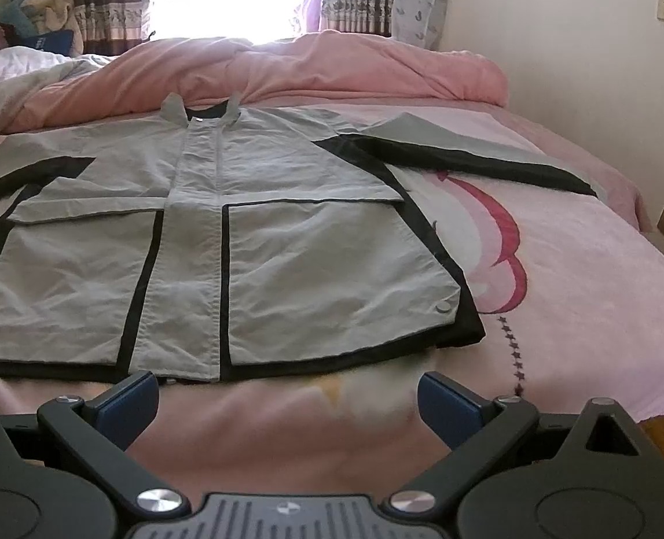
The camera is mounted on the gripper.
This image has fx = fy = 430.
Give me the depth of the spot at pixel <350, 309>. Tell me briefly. Approximately 0.356 m.
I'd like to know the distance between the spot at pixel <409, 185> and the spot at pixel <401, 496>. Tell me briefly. Just about 0.554 m.
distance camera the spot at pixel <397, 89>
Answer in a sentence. Its depth is about 1.121 m.
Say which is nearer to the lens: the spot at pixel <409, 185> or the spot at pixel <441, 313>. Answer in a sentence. It looks like the spot at pixel <441, 313> is nearer.
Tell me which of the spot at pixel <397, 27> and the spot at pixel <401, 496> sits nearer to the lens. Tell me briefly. The spot at pixel <401, 496>, by the look of it.
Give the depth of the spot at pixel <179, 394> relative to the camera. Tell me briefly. Estimated at 0.275 m.
